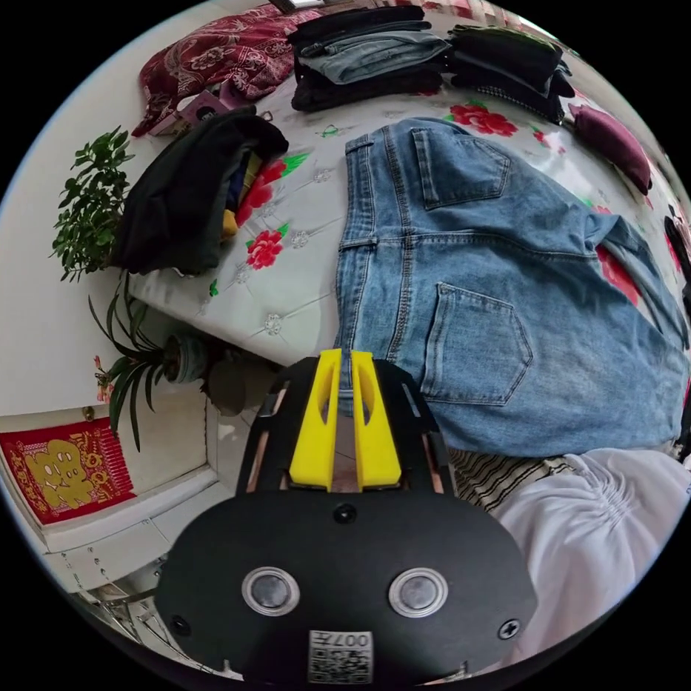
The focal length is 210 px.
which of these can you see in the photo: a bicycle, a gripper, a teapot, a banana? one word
gripper
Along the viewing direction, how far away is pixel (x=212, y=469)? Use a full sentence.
In this image, the depth of pixel (x=212, y=469) is roughly 156.5 centimeters.
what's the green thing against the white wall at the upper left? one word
plant
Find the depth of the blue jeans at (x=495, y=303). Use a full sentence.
The z-distance from the camera to the blue jeans at (x=495, y=303) is 18.3 centimeters.
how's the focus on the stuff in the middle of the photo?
pretty sharp
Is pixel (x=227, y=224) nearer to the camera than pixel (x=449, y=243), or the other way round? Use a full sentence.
Weighing pixel (x=449, y=243) against pixel (x=227, y=224) for camera distance, the nearer is pixel (x=449, y=243).
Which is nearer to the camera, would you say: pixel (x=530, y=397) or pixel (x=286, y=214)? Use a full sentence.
When pixel (x=530, y=397) and pixel (x=286, y=214) are compared by distance to the camera, the closer is pixel (x=530, y=397).
